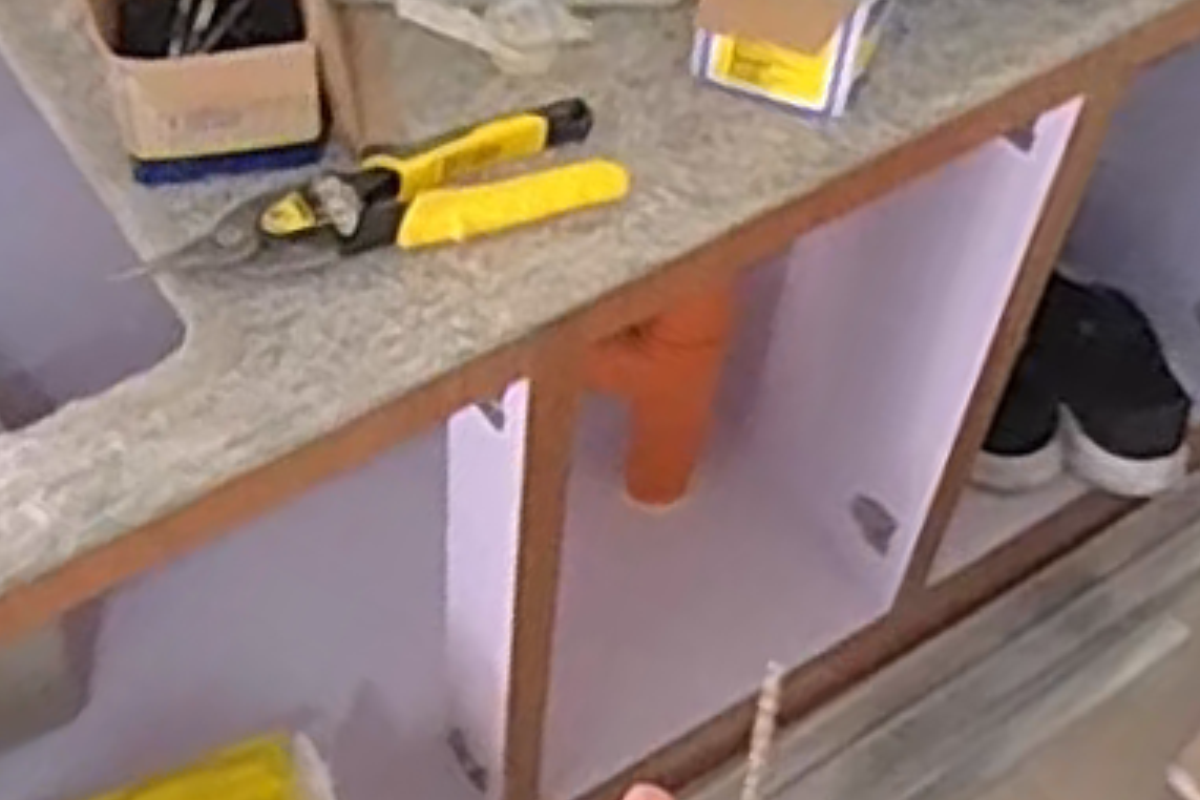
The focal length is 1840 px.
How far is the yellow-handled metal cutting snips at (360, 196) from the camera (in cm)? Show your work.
Edge pixels: (141, 274), (589, 156)
True size ~ 21.8 cm
Size in the image = sqrt((589 - 141)**2 + (274 - 156)**2) = 463 px
Depth = focal length * true size / size in the image = 1840 * 21.8 / 463 = 86.6 cm
